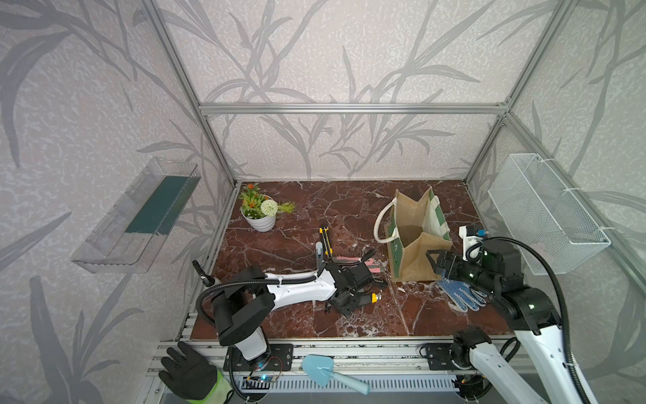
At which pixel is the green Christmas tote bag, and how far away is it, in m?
(410, 229), 1.018 m
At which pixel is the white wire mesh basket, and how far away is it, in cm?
(569, 240), 59.7 cm
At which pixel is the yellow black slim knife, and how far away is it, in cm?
(328, 250), 98.1 cm
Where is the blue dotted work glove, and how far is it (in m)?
(465, 297), 0.866 m
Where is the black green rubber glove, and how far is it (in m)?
(196, 380), 0.712 m
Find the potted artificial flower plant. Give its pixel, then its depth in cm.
(260, 210), 93.4 cm
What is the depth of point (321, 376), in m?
0.718
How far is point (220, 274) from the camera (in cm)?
92.8
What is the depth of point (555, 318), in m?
0.447
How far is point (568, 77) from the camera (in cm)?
73.4
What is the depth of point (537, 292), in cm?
47.2
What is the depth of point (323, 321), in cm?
82.2
